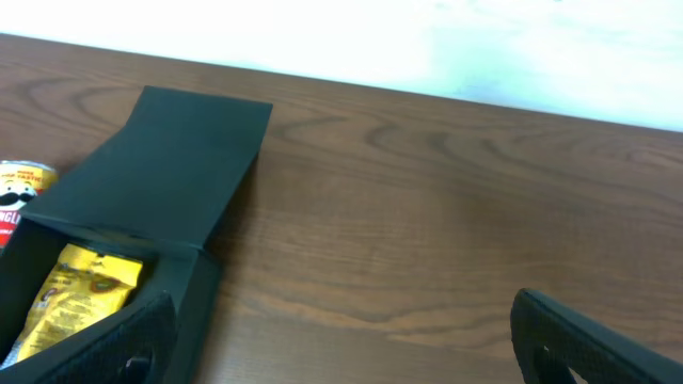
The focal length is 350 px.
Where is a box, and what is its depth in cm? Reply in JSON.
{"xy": [136, 204], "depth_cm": 38.3}
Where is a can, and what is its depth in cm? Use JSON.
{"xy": [27, 176], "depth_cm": 39.5}
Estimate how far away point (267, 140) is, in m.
0.494
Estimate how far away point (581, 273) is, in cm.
42.4
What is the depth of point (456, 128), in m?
0.508
